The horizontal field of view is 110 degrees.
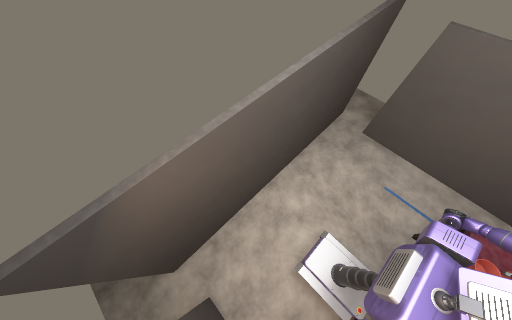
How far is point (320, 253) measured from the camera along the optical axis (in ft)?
6.346

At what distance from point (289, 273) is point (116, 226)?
1.872 meters

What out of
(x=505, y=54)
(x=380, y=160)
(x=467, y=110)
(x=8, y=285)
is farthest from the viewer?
(x=380, y=160)

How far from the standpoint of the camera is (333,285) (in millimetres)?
1800

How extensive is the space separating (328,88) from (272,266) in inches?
81.56

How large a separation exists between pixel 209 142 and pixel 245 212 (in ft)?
5.346

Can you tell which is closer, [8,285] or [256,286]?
[8,285]

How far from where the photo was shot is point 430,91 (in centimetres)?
204.3

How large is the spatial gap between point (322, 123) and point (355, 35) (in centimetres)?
127.1

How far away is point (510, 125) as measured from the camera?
176.0cm

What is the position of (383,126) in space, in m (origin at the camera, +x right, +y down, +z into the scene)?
(1.890, -0.496, 2.699)

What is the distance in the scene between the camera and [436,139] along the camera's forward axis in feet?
7.540

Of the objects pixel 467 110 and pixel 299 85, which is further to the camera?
pixel 467 110

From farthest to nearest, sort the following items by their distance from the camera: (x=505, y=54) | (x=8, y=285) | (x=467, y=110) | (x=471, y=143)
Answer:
(x=471, y=143), (x=467, y=110), (x=505, y=54), (x=8, y=285)

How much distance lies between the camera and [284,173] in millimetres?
2702

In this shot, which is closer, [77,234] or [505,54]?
[77,234]

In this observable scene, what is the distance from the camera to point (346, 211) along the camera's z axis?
2.420 meters

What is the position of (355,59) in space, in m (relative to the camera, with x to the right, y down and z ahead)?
(1.038, -1.048, 1.900)

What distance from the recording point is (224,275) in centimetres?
209.2

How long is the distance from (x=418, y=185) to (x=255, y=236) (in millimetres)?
2402

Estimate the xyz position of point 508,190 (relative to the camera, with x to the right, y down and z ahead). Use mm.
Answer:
(2895, 350, 2089)

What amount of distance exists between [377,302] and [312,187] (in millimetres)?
1642

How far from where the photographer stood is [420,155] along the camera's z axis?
8.430ft
